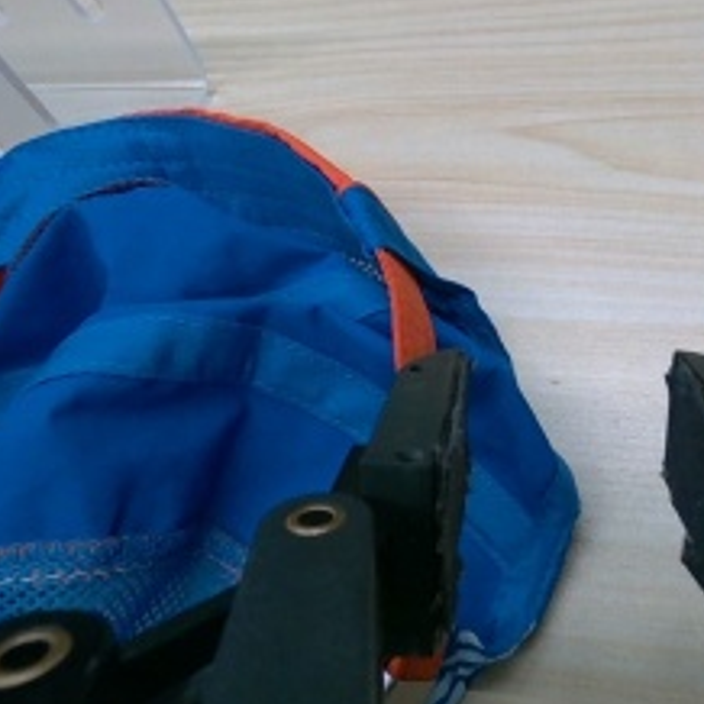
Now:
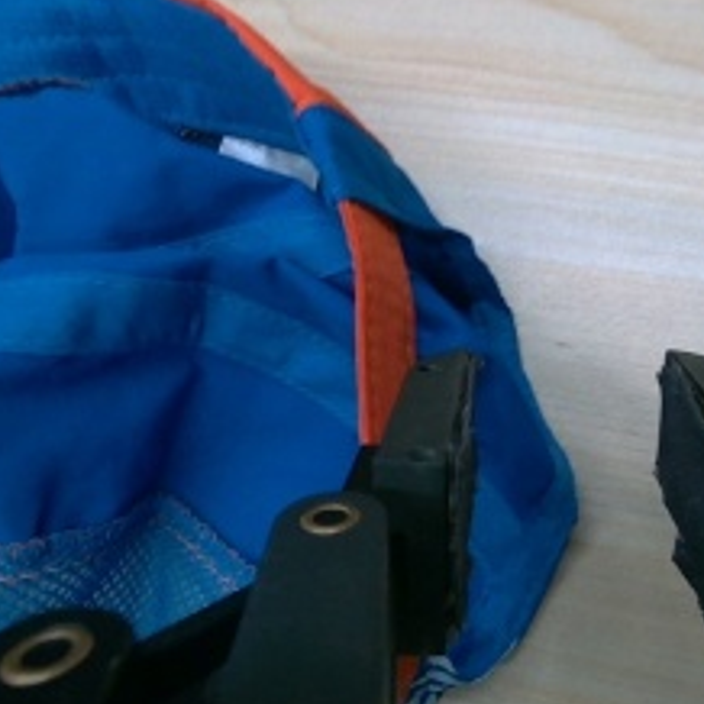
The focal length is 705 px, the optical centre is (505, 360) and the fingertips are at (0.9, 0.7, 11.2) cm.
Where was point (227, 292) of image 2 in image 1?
[278, 335]
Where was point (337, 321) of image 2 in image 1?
[369, 355]
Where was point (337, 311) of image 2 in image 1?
[367, 351]
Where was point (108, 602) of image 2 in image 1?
[161, 608]
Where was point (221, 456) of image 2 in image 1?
[265, 481]
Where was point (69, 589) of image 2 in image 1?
[132, 592]
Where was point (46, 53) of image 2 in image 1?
[129, 170]
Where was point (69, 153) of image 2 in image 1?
[152, 231]
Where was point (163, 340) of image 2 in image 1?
[223, 376]
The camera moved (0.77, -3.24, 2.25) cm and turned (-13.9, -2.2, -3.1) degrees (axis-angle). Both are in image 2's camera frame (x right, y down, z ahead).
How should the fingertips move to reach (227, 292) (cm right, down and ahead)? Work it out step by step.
Same point in image 1: (278, 335)
Lens distortion: small
Corrected for the turn = (278, 335) rotated by (13.9, 2.2, 3.1) degrees = (305, 148)
Disparity in y = 148 - 292 = -144 px
Pixels from centre = 148 - 360 = -212 px
Depth = (focal length * move down - pixels from centre * move ahead) / disparity = (705 * (-3.24) - (-212) * 2.25) / (-144) = (-2284.2 - (-477)) / (-144) = -1807.2 / (-144) = 12.6 cm
Right of the camera = (x - centre x) * depth / focal length = (227 - 505) * 12.6 / 705 = -5.0 cm
Down from the camera = (y - centre y) * depth / focal length = (292 - 360) * 12.6 / 705 = -1.2 cm
Offset = (right, down, depth) - fingertips = (-5.0, -1.2, 12.6) - (0.9, 0.7, 11.2) = (-5.9, -1.9, 1.4) cm
Would closing now pinch that exact spot? no
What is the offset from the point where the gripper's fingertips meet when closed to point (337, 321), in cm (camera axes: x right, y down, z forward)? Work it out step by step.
Same point in image 1: (369, 355)
Lens distortion: small
Corrected for the turn = (369, 355) rotated by (13.9, 2.2, 3.1) degrees = (398, 174)
Disparity in y = 174 - 321 = -147 px
Pixels from centre = 174 - 360 = -186 px
Depth = (focal length * move down - pixels from centre * move ahead) / disparity = (705 * (-3.24) - (-186) * 2.25) / (-147) = (-2284.2 - (-418.5)) / (-147) = -1865.7 / (-147) = 12.7 cm
Right of the camera = (x - centre x) * depth / focal length = (337 - 505) * 12.7 / 705 = -3.0 cm
Down from the camera = (y - centre y) * depth / focal length = (321 - 360) * 12.7 / 705 = -0.7 cm
Offset = (right, down, depth) - fingertips = (-3.0, -0.7, 12.7) - (0.9, 0.7, 11.2) = (-3.9, -1.4, 1.5) cm
Would closing now pinch that exact spot? no
